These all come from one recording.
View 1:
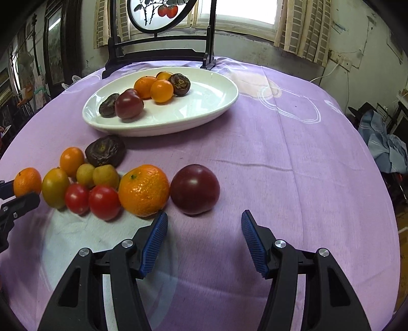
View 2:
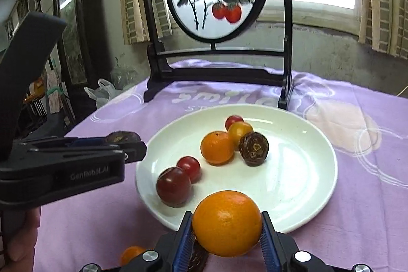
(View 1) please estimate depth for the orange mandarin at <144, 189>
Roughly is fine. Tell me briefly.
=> Around 11 cm.
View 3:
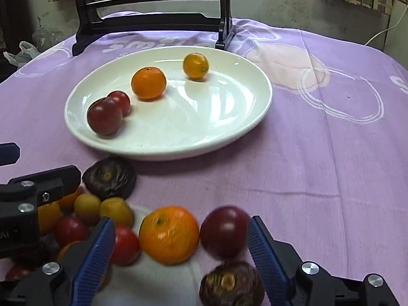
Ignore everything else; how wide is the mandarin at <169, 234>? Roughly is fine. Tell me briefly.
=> 4 cm
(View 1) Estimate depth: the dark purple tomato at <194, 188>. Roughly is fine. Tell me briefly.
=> It's 11 cm away.
